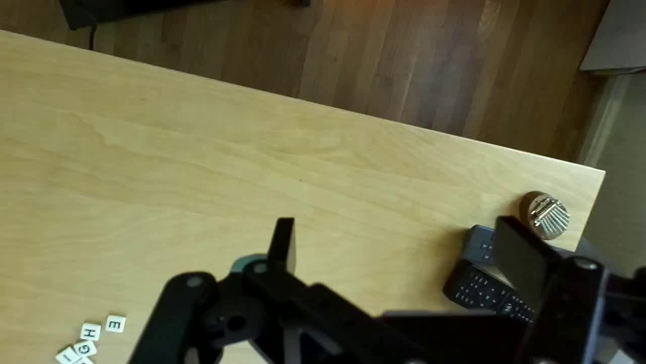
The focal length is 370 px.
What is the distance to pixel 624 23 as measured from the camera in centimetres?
112.1

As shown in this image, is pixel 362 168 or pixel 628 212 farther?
pixel 628 212

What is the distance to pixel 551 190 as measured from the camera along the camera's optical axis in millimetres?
482

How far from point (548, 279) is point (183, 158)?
14.23 inches

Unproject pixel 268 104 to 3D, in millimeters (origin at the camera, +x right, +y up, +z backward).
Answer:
(-61, 86, -399)

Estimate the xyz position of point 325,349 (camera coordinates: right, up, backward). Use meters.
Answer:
(0.000, -0.037, -0.083)

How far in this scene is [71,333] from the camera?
43.0 cm

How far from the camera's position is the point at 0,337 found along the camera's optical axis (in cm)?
41.6

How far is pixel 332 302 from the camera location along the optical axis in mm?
91

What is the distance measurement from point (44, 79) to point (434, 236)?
45.6cm

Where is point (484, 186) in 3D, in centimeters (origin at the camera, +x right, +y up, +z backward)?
(20.0, -0.2, -46.5)

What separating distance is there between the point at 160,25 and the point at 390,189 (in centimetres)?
90.5

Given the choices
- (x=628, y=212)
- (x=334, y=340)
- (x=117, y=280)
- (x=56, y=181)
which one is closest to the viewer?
(x=334, y=340)

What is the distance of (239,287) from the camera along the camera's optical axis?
0.369 ft

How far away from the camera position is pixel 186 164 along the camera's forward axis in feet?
1.31

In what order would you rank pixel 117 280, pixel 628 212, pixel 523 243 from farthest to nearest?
pixel 628 212 → pixel 117 280 → pixel 523 243

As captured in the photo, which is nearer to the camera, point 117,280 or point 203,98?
point 203,98

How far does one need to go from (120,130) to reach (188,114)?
6.9 centimetres

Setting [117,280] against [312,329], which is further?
[117,280]

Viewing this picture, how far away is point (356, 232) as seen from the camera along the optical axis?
453mm

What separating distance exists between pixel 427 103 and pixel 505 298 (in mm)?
815

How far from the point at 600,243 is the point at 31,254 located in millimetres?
1393

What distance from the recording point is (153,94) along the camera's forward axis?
0.38 m
